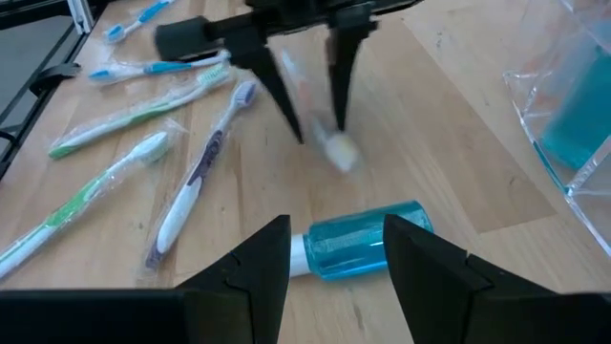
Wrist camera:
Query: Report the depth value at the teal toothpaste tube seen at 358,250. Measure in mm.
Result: Roughly 167mm.
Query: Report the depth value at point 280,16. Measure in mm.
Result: Roughly 200mm.
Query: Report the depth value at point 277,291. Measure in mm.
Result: Roughly 81mm.
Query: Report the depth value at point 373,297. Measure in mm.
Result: Roughly 167mm.
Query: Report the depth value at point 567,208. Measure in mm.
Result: Roughly 179mm.
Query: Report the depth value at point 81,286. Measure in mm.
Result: Roughly 201mm.
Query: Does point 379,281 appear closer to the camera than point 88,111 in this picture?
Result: Yes.
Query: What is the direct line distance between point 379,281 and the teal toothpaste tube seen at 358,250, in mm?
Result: ~23mm
